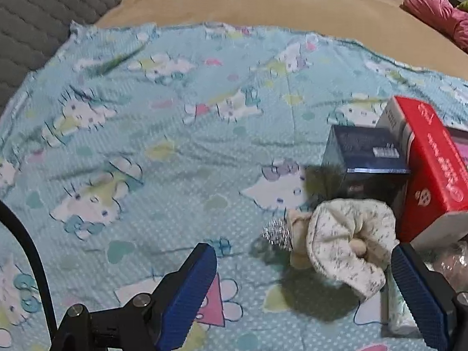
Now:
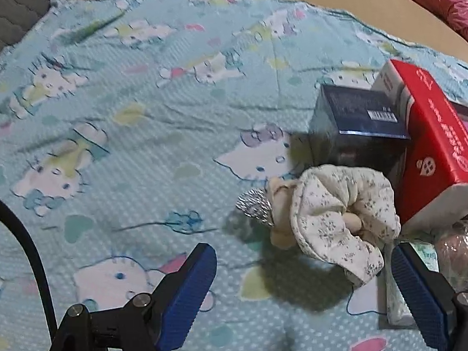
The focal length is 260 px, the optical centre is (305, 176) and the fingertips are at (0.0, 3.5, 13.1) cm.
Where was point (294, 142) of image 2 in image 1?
[309, 175]
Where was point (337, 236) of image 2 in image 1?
[345, 259]
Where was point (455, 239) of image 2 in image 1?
[451, 260]
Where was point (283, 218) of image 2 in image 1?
[300, 244]
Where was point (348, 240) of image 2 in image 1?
[353, 262]
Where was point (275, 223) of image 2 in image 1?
[294, 248]
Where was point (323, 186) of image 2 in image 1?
[333, 218]
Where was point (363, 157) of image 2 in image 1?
[369, 189]
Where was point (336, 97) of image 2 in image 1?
[345, 137]
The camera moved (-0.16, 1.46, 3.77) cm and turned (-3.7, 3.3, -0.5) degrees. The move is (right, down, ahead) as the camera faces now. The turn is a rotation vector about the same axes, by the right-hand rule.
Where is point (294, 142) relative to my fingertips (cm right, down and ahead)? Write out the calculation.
Match in image 1: (309, 175)
Lens distortion: small
Corrected for the turn = (309, 175) rotated by (3.7, -3.3, 0.5) degrees = (294, 158)
Disparity in y = 158 − 142 = 16 px
Pixels from centre = 158 − 176 = -18 px
Depth = (focal length × move down − pixels from centre × move ahead) / disparity = (260 × 1.46 − (-18) × 3.77) / 16 = (379.6 − (-67.86)) / 16 = 447.46 / 16 = 28.0 cm
Right of the camera = (x − centre x) × depth / focal length = (294 − 305) × 28.0 / 260 = -1.2 cm
Down from the camera = (y − centre y) × depth / focal length = (142 − 176) × 28.0 / 260 = -3.7 cm
From the fingertips = (right, down, depth) − fingertips = (-1.2, -3.7, 28.0) − (0.0, 3.5, 13.1) = (-1.2, -7.2, 14.9) cm
Between the fingers? no
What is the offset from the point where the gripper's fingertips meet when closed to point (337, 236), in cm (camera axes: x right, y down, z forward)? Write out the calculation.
Match in image 1: (345, 259)
Lens distortion: small
Corrected for the turn = (345, 259) rotated by (3.7, -3.3, 0.5) degrees = (329, 241)
Disparity in x = 329 − 337 = -8 px, too small to triangulate
Estimated depth ≈ 16.5 cm
Right of the camera = (x − centre x) × depth / focal length = (337 − 305) × 16.5 / 260 = 2.0 cm
Down from the camera = (y − centre y) × depth / focal length = (236 − 176) × 16.5 / 260 = 3.8 cm
From the fingertips = (right, down, depth) − fingertips = (2.0, 3.8, 16.5) − (0.0, 3.5, 13.1) = (2.0, 0.3, 3.4) cm
Between the fingers? no
